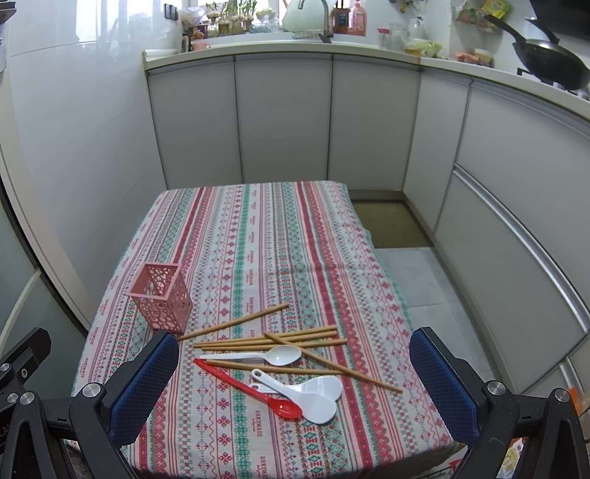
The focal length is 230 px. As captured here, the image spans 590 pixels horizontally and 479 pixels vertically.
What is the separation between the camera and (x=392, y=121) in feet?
3.657

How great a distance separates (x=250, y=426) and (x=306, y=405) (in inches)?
3.29

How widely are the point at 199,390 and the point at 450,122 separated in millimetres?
1157

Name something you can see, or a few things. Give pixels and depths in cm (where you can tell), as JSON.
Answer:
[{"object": "red spoon", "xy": [247, 387], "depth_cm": 33.9}, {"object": "pink perforated holder", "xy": [160, 297]}, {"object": "white spoon", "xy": [284, 356], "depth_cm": 37.8}, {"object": "wooden chopsticks", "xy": [269, 341], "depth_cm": 40.3}]

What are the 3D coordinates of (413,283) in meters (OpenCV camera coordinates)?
(0.483, 0.150, 0.981)

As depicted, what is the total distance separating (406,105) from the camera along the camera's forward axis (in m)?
1.062

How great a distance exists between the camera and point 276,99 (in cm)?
101.1

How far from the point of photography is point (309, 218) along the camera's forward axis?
682 mm

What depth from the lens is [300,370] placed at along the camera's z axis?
14.35 inches

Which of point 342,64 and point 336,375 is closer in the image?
point 336,375

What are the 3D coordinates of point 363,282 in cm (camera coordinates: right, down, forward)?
(13.7, 7.2, 50.8)

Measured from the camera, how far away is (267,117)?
1058 millimetres

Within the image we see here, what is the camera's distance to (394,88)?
1005mm

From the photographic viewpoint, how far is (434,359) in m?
0.081

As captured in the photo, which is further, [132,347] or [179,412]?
[132,347]

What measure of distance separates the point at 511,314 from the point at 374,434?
0.621 meters

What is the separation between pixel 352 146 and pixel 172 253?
0.978m

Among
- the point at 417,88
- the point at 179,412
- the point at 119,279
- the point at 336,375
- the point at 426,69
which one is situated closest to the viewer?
the point at 179,412
